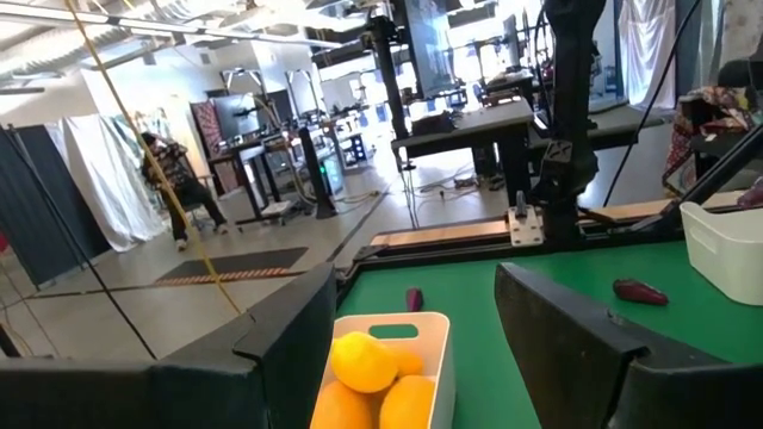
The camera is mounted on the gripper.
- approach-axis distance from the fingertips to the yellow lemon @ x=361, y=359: 18.8 cm
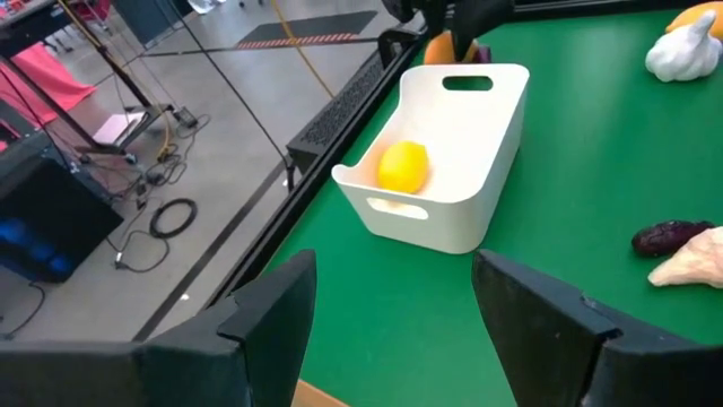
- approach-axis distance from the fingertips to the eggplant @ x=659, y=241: 15.1 cm
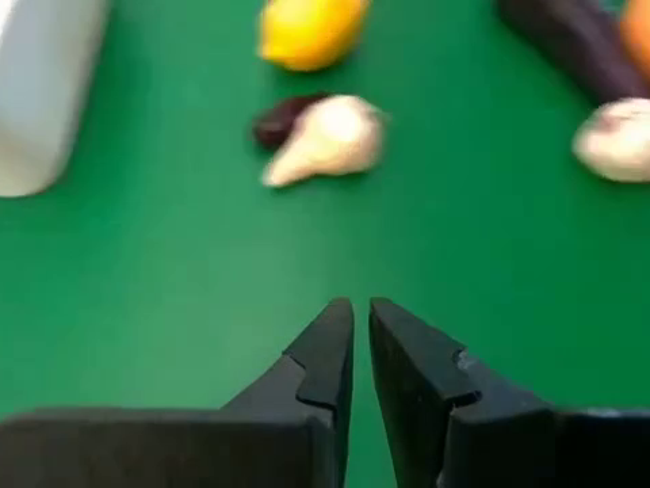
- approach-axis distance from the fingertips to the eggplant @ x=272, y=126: 16.6 cm
